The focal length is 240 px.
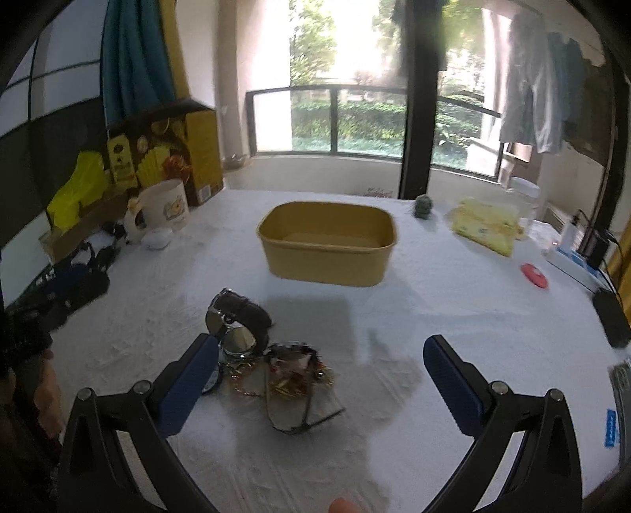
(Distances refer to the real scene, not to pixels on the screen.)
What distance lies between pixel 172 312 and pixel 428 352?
26.8 cm

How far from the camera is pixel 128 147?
0.40 m

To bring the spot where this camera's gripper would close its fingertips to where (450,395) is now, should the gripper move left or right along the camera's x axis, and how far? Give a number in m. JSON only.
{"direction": "right", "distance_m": 0.051}

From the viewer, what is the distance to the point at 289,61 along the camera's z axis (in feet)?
4.92

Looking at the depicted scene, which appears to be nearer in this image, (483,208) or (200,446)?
(200,446)

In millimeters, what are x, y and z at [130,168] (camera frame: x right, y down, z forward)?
(-478, -244, 437)

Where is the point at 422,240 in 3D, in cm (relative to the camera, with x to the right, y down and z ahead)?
(16.6, -3.9, 36.4)

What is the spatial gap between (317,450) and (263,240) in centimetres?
21.6

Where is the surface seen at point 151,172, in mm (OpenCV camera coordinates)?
(-398, -219, 442)

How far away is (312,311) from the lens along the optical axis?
0.25 metres

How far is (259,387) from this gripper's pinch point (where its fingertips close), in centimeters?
9.8

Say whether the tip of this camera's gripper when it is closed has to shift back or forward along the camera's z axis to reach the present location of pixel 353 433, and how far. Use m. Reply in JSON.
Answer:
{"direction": "forward", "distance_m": 0.019}

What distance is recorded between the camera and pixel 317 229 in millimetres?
364

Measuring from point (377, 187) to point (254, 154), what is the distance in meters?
1.16

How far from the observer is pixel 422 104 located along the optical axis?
0.45 m

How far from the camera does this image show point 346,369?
19.6cm

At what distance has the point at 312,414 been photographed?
0.16 m

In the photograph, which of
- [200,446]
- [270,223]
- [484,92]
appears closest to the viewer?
[200,446]

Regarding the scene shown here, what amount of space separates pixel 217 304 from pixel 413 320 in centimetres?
18.9

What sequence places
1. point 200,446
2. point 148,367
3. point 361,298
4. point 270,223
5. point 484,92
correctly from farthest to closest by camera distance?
point 484,92 → point 270,223 → point 361,298 → point 148,367 → point 200,446

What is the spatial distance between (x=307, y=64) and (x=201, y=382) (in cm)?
222.0

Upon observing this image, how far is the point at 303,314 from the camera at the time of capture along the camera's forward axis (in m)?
0.25

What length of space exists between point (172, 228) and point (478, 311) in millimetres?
504

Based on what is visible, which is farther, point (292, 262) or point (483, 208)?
point (483, 208)

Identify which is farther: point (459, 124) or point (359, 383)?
point (459, 124)

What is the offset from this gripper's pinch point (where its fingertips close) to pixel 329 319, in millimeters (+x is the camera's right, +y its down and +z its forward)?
(10, 20, 113)

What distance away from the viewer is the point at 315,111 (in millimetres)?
1750
